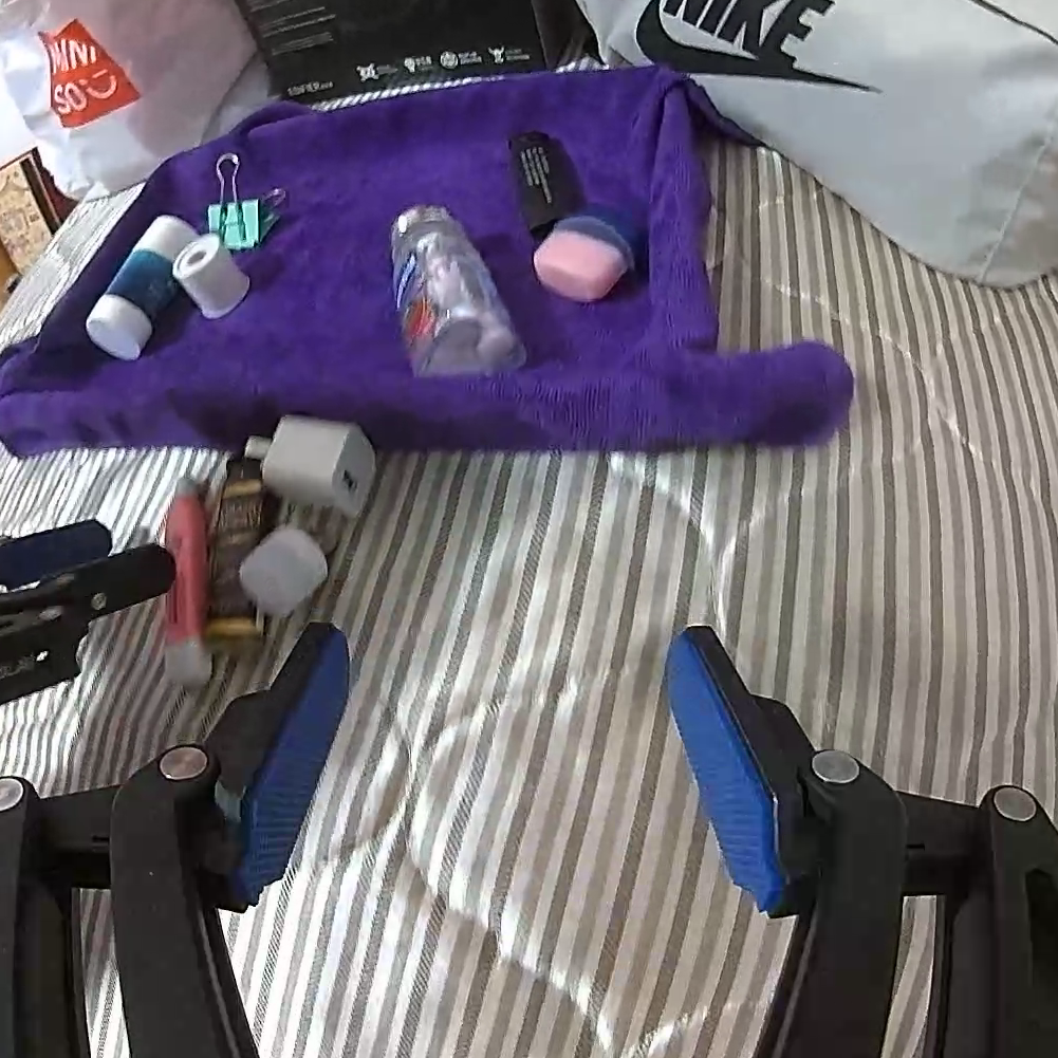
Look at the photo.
<question>To get the pink soap-like block at (579, 267) over to the striped bed cover at (868, 598), would it have to go right or left in the image?</question>
<answer>right</answer>
<question>quick one: in the image, would the pink soap-like block at (579, 267) go down or up to get to the grey Nike bag at (921, 70)?</question>
<answer>up</answer>
<question>Can you confirm whether the white charger plug at (313, 463) is wider than 2 inches? Return a boolean.</question>
<answer>false</answer>
<question>Does the white charger plug at (313, 463) need to be pushed right or left to be horizontally centred in the photo?</question>
<answer>right</answer>
<question>in this photo, which way does the grey Nike bag at (921, 70) have to slide to end up at the white charger plug at (313, 463): right or left?</question>
<answer>left</answer>
<question>Using the striped bed cover at (868, 598) as the anchor, which vertical direction in the image is the grey Nike bag at (921, 70)? Answer up or down.</question>
<answer>up</answer>
